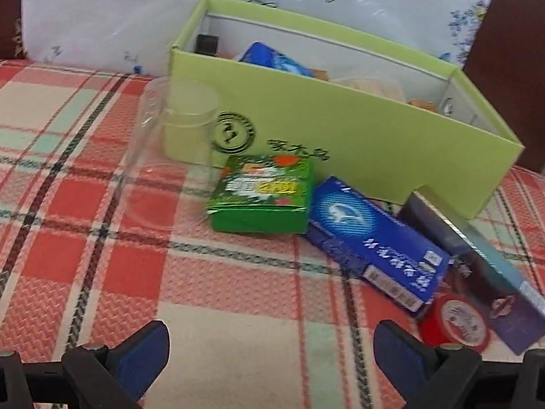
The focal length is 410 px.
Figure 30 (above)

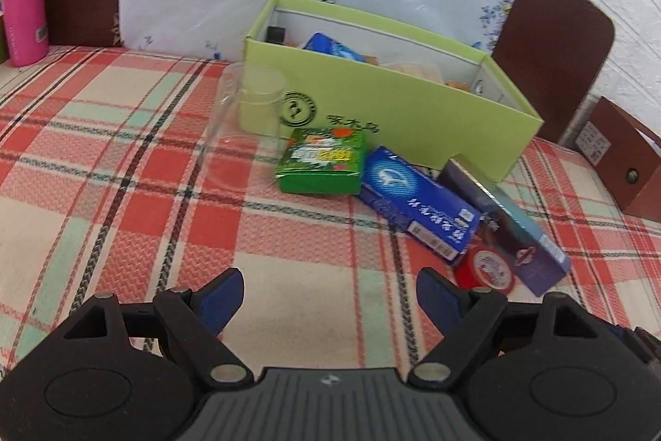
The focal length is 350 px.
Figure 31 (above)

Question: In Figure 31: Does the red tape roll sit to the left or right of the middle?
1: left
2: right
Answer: 2: right

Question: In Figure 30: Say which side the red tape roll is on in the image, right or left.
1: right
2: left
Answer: 1: right

